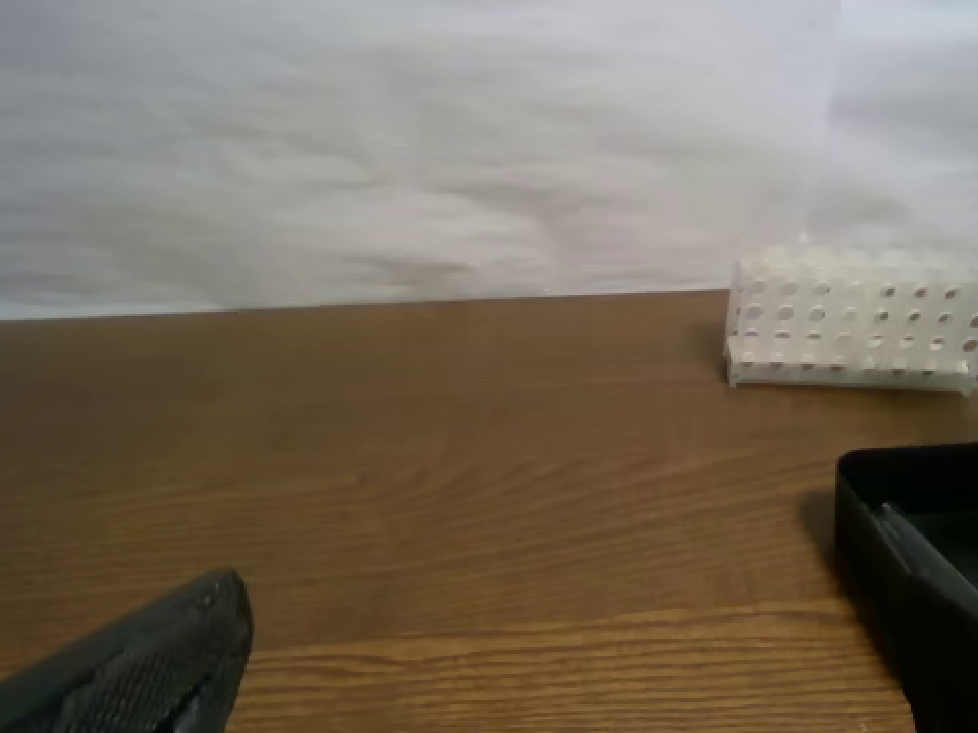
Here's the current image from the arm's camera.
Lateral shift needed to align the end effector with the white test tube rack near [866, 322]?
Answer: 207 mm right
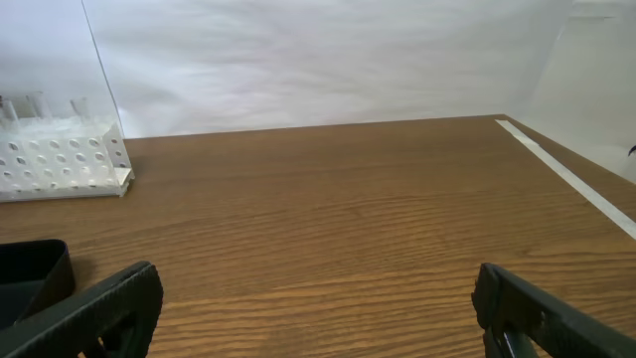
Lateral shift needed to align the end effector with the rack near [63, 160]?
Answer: 336 mm left
